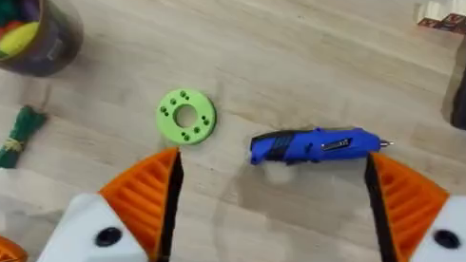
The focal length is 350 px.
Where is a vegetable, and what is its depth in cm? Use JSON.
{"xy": [19, 136], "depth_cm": 51.5}
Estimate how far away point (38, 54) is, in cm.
48.4
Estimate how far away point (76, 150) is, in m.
0.542
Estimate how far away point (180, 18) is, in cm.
56.5
